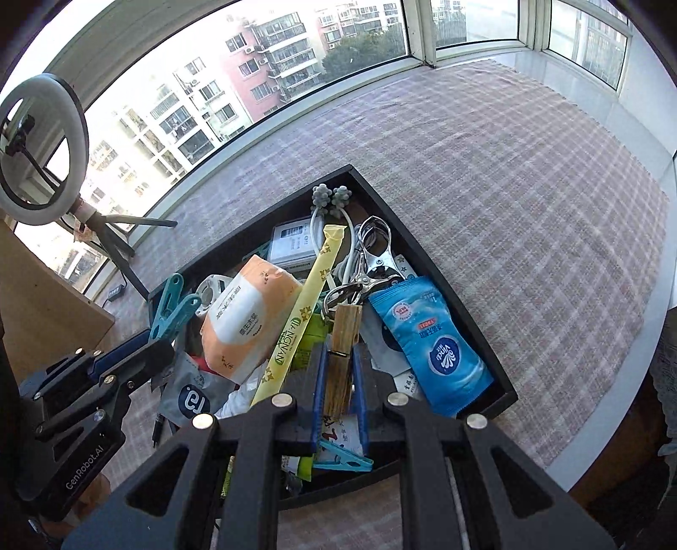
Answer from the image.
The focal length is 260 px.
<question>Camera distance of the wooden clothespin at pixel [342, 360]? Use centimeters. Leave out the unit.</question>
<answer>12.1</answer>
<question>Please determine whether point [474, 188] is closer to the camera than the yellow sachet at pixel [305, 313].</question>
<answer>no</answer>
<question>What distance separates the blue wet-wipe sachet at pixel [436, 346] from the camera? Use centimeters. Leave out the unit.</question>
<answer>19.3</answer>
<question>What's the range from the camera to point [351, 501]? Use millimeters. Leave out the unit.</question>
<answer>199</answer>
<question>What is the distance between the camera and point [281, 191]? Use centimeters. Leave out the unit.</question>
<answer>37.9</answer>
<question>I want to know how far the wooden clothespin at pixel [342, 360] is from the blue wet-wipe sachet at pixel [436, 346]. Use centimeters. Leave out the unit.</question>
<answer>10.5</answer>
